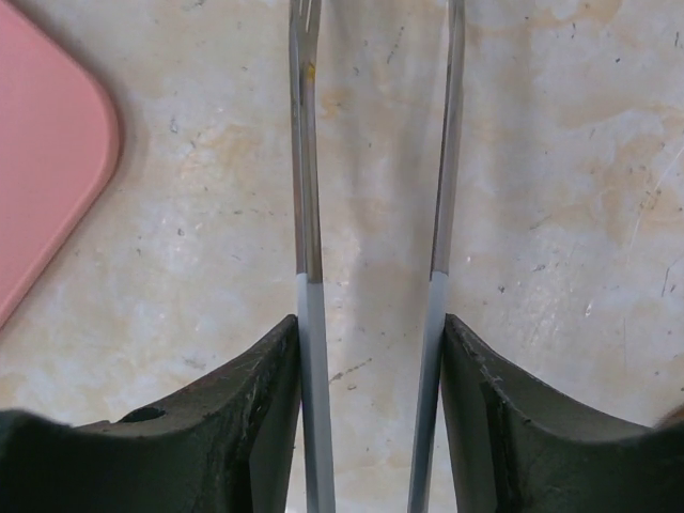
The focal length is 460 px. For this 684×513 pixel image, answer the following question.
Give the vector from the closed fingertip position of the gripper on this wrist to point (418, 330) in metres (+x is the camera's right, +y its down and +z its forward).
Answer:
(0.023, 0.011, 0.049)

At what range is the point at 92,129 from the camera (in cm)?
21.4

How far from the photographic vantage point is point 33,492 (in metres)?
0.037

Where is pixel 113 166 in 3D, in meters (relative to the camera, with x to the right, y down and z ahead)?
(-0.100, -0.040, 0.215)

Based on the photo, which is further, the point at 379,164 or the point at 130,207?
the point at 130,207

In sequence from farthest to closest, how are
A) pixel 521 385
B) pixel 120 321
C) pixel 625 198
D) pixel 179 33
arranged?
pixel 120 321, pixel 179 33, pixel 625 198, pixel 521 385

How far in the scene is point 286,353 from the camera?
113 mm

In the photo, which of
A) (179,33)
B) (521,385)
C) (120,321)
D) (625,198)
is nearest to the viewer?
(521,385)

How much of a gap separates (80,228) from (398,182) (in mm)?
148

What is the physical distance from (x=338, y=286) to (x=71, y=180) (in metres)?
0.130

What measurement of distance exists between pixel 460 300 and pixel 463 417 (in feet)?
0.311

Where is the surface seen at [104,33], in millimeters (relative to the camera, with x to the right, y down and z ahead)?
(-103, -97, 212)

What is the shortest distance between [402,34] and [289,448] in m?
0.159

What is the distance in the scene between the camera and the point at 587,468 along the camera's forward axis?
1.76 inches

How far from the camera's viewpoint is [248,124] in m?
0.203

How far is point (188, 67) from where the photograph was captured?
206 mm

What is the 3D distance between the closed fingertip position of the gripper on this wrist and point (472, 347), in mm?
45

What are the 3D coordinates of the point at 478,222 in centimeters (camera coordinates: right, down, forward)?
(5.7, -1.4, 18.8)

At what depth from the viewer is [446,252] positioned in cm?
19.1

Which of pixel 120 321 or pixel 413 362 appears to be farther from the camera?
pixel 120 321

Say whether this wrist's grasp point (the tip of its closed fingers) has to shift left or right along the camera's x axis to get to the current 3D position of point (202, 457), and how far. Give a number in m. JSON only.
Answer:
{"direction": "left", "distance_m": 0.028}

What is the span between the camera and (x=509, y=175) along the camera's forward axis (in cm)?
18.3

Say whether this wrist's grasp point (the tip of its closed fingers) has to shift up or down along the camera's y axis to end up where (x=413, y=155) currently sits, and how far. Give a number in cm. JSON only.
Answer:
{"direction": "up", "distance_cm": 6.3}

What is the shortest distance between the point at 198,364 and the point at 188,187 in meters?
0.081

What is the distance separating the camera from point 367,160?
194 mm

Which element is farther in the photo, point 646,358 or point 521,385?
point 646,358

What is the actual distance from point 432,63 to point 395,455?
0.170 meters
